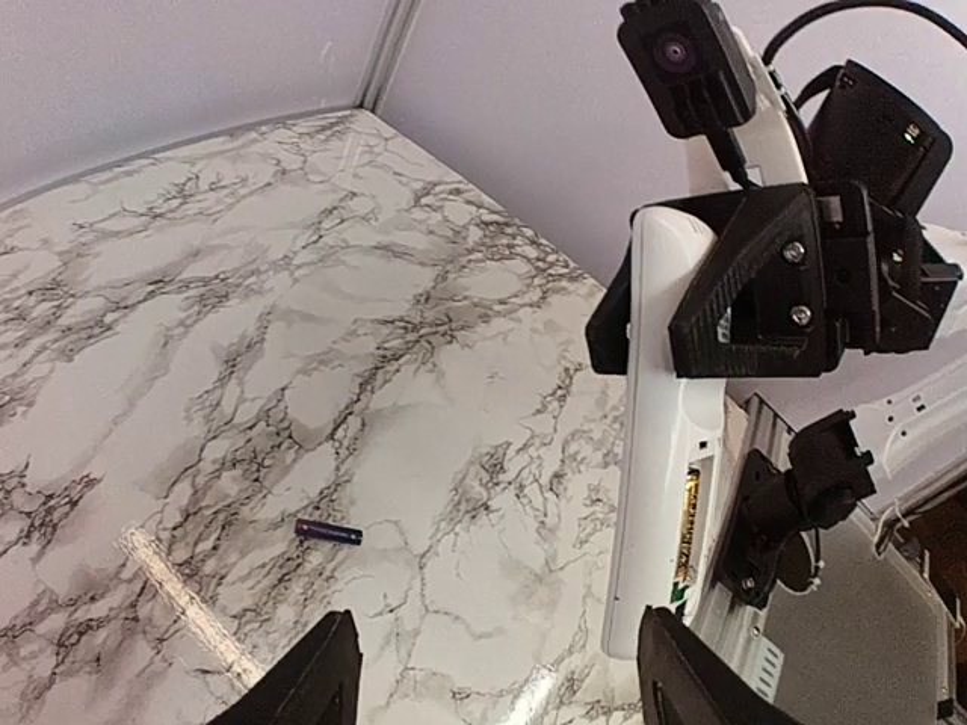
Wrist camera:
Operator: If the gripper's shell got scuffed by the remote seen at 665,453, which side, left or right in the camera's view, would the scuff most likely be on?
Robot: right
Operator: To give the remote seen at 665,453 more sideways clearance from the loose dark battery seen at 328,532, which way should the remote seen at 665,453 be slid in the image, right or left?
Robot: right
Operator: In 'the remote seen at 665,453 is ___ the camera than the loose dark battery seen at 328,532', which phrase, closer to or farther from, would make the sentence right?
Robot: closer to
